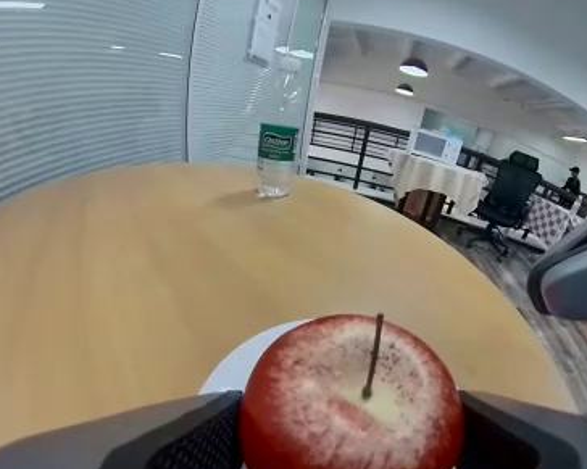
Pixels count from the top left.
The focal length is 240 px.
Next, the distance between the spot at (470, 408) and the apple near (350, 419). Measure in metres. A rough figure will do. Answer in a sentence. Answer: That's roughly 0.05 m.
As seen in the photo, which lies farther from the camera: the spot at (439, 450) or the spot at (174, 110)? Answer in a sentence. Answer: The spot at (174, 110), it's more distant.
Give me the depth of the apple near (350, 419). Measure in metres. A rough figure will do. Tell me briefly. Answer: Estimated at 0.06 m.
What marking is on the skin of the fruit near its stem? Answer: Pale patch with dark speckles
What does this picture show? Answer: A gripper holds a red apple over a white plate on a round wooden table, with a plastic bottle further back and an office space beyond.
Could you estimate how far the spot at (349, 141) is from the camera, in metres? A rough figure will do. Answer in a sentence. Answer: I'd estimate 3.28 m.
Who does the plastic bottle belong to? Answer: Can't tell from the photo.
